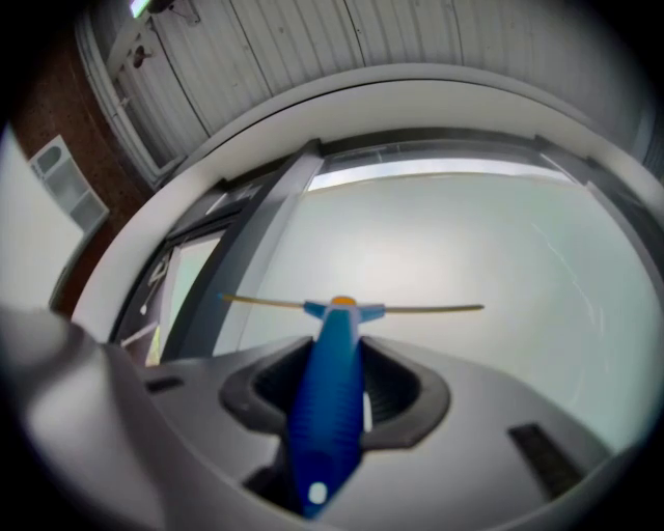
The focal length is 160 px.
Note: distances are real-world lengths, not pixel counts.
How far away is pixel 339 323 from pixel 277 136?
1.273 meters

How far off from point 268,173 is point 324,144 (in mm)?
485

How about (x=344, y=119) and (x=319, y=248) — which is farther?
(x=344, y=119)

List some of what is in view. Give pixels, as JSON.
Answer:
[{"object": "squeegee", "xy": [329, 415]}]

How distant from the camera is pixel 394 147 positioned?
794 mm

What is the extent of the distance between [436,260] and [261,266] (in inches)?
16.19

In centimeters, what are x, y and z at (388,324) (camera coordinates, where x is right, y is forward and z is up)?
(8.7, 23.8, -10.3)

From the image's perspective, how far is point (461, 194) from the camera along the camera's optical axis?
37.6cm

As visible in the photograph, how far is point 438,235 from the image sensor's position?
0.315m

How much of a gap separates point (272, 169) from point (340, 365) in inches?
52.57

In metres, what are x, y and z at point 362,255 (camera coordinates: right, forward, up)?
(0.060, 0.340, 0.013)

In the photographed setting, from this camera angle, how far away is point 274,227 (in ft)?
1.472

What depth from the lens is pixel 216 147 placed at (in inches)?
39.67

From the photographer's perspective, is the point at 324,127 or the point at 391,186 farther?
the point at 324,127

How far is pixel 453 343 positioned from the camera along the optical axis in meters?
0.187

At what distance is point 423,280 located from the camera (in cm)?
26.6

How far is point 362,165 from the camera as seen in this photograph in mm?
782

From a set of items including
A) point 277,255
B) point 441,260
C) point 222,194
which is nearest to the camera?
point 441,260
